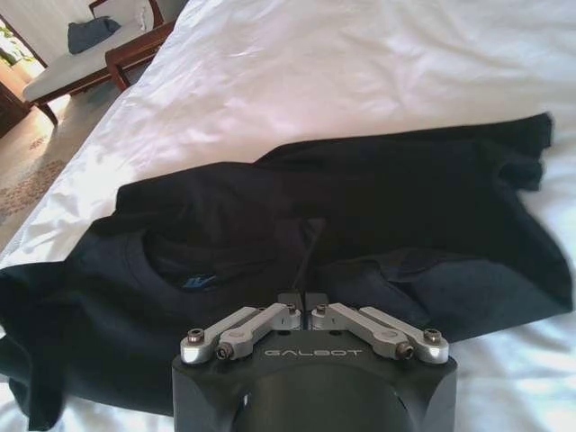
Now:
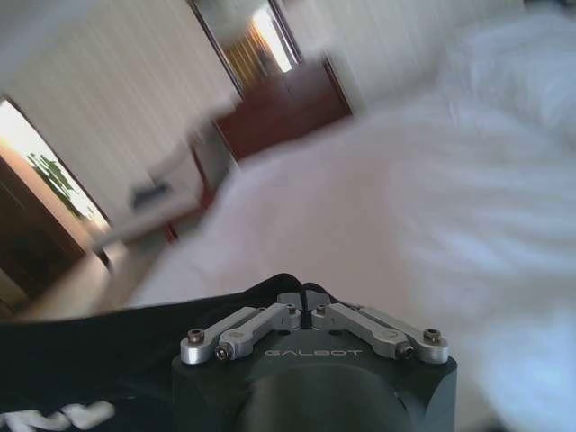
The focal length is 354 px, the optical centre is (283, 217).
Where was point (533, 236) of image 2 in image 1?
out of view
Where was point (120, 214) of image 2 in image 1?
[57, 57]
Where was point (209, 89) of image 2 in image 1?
out of view
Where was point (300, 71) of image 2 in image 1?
out of view
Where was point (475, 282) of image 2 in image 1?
[542, 88]
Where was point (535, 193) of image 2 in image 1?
out of view
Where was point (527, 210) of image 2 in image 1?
out of view
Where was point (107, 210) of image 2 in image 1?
[42, 53]
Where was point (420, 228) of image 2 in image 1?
[454, 28]
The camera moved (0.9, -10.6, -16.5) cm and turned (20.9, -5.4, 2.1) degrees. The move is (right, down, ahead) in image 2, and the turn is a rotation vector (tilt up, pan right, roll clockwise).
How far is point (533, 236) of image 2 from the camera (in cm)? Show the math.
In image 1: out of view, so can't triangulate
Depth by eye ≈ 53.3 cm
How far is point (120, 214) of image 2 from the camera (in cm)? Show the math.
In image 1: (57, 57)
Lens distortion: small
Corrected for the turn = (57, 57) rotated by (-20.9, 5.4, -2.1) degrees = (115, 207)
Disparity in y = 207 − 214 = -7 px, too small to triangulate
Depth by eye ≈ 434.3 cm
